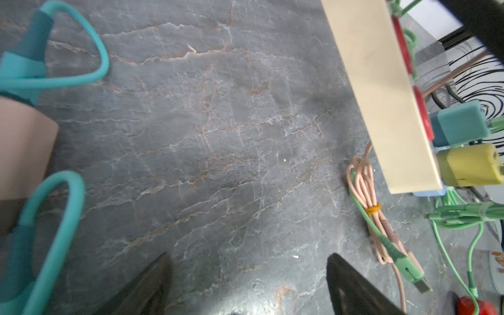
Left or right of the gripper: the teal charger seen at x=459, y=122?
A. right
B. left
A

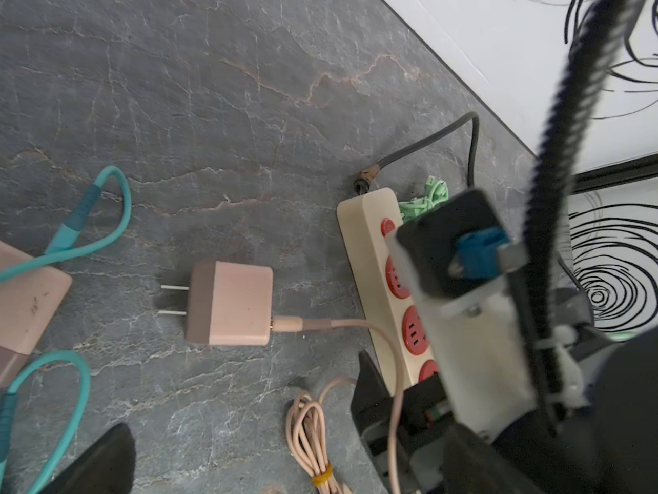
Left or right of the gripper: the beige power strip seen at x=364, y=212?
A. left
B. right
B

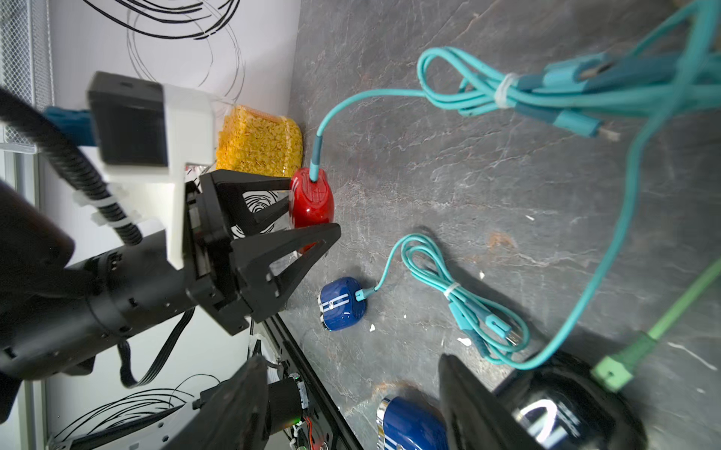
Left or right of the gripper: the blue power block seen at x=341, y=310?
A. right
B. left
B

